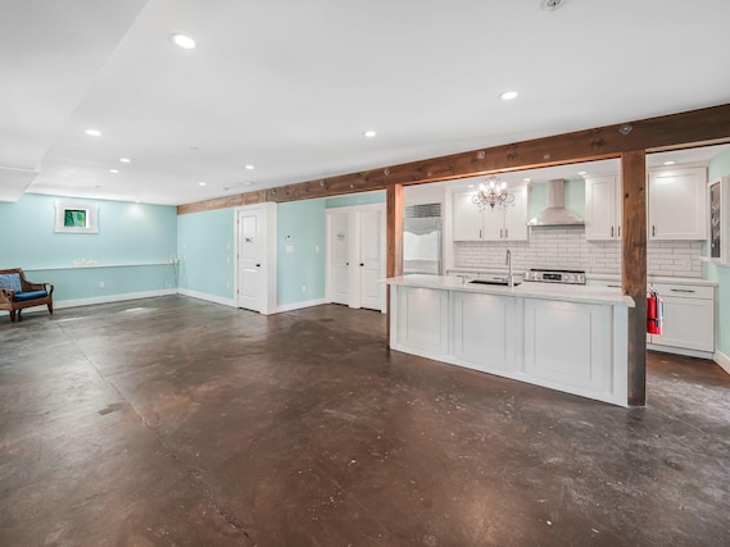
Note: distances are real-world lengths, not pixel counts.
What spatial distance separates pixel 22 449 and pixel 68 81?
237 cm

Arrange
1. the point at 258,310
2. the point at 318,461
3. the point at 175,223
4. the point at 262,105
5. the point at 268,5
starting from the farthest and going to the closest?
the point at 175,223
the point at 258,310
the point at 262,105
the point at 318,461
the point at 268,5

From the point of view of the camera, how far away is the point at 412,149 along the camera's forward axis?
12.6ft

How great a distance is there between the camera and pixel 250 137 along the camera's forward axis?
3409mm

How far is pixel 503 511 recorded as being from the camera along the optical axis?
1804 mm

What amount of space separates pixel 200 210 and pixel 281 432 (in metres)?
7.07

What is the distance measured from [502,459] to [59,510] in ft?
8.15

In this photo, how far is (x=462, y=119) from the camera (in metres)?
2.97

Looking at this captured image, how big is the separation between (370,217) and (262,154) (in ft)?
12.2

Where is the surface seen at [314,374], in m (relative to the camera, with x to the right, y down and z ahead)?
(-0.53, 1.07, 3.65)

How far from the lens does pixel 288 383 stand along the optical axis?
3.40m

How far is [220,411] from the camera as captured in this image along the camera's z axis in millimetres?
2806

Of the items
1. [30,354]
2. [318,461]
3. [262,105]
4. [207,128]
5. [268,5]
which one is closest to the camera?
[268,5]

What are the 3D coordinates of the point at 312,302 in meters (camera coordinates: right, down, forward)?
(-1.19, 0.65, 7.71)

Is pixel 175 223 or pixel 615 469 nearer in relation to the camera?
pixel 615 469

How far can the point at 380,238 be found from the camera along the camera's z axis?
7329mm

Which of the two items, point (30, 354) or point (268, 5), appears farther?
point (30, 354)

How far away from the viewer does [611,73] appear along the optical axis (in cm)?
222

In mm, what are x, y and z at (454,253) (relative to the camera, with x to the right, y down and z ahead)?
(1604, -374, 6359)

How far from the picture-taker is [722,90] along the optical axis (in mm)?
2479

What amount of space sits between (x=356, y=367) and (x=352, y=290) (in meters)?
3.79

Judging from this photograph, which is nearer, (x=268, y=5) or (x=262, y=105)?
(x=268, y=5)

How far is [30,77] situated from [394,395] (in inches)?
131
